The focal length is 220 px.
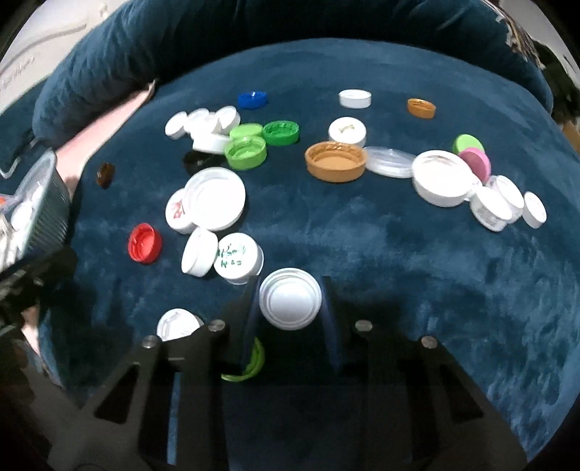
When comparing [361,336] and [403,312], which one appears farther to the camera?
[403,312]

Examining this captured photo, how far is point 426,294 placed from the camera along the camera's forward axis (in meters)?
0.105

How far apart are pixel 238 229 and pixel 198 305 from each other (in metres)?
0.055

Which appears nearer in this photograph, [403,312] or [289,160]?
[403,312]

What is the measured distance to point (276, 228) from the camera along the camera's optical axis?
0.136 metres

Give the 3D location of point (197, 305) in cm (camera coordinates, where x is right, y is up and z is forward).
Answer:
(-5.6, -4.6, 12.8)

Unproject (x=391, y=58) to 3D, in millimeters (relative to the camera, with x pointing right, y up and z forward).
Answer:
(187, 311, 277)

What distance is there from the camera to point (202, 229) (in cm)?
13.6

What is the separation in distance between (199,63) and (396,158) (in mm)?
504

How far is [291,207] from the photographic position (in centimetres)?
13.8

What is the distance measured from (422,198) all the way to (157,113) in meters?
0.380

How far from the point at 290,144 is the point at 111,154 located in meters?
0.282

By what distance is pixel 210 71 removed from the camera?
1.139 ft

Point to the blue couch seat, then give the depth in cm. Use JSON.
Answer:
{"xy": [399, 235], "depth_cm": 11.7}

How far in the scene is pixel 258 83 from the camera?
10.44 inches

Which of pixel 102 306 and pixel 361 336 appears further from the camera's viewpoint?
pixel 102 306

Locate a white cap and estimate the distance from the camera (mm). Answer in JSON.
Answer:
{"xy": [290, 299], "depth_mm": 112}

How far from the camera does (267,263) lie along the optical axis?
13.1 cm

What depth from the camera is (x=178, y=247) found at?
0.150 m
